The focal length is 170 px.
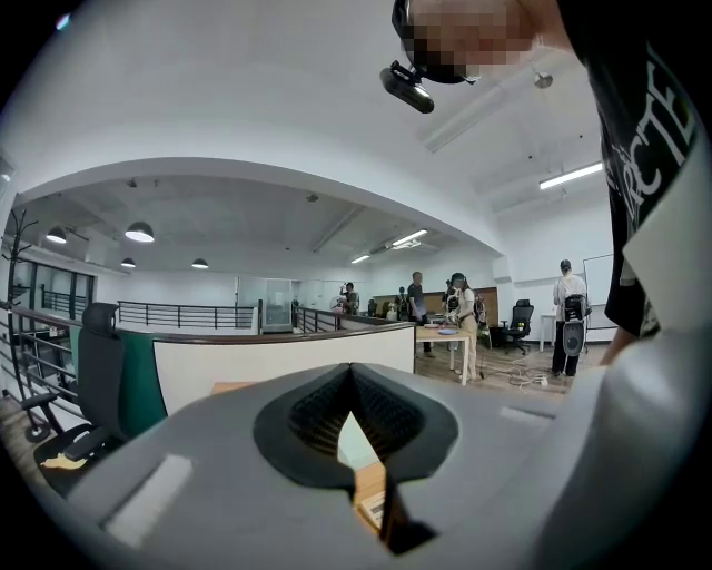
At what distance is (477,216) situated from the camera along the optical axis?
8.321 ft

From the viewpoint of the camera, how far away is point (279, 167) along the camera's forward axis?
3.249 feet

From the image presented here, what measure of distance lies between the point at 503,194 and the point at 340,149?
3.709m

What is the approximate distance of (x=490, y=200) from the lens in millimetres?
2956

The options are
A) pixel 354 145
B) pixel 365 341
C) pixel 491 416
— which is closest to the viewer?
pixel 491 416

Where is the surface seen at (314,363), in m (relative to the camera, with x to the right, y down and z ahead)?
(-0.255, 0.485, 0.944)

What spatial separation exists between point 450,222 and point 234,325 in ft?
18.751

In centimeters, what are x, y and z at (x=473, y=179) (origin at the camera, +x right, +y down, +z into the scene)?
(225.3, -200.2, 254.4)

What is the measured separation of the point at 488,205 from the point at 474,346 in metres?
3.037

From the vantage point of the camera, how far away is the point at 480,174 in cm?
235.4

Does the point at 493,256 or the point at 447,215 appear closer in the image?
the point at 447,215

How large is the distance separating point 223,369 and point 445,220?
102.65 inches

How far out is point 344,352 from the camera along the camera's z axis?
40.43 inches

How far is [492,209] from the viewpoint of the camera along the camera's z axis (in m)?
3.064

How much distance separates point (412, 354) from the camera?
1312 mm

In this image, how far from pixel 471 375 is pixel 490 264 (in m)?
2.802

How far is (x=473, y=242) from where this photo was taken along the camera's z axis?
2601 millimetres

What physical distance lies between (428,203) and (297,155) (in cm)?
152.1

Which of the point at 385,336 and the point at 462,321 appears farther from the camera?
the point at 462,321

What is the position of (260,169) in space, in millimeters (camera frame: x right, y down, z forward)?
(-683, -816, 971)

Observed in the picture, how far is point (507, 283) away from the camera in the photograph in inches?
126.81

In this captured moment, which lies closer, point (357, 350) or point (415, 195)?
point (357, 350)

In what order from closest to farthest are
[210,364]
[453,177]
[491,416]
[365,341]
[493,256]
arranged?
[491,416], [210,364], [365,341], [453,177], [493,256]
